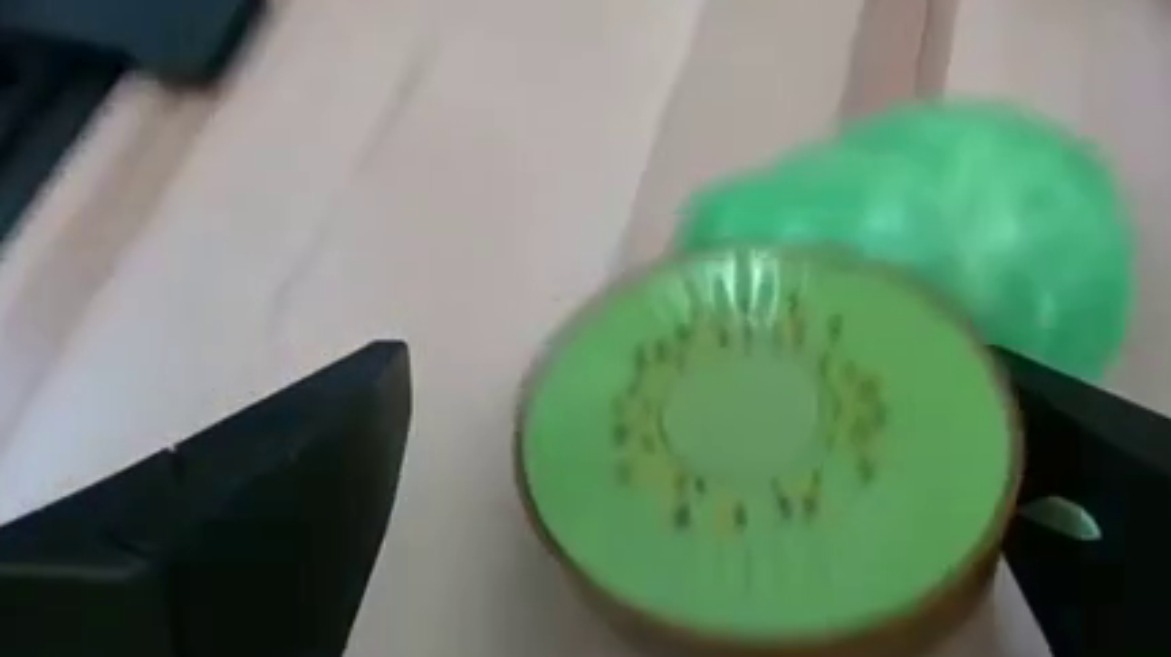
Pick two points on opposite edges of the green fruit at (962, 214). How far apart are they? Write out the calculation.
Physical size ~ 4.8 cm
Edge pixels: (778, 156), (1135, 270)
Size in pixels = sqrt((1135 - 778)**2 + (270 - 156)**2) = 375 px
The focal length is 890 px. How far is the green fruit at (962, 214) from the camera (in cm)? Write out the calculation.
Distance from the camera = focal length * physical size / size in pixels = 890 * 4.8 / 375 = 11.4 cm
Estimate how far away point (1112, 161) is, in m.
0.14
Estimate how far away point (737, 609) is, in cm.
7.7
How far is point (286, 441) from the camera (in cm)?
7.7
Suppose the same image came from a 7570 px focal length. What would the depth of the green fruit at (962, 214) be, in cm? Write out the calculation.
Distance from the camera = focal length * physical size / size in pixels = 7570 * 4.8 / 375 = 96.9 cm
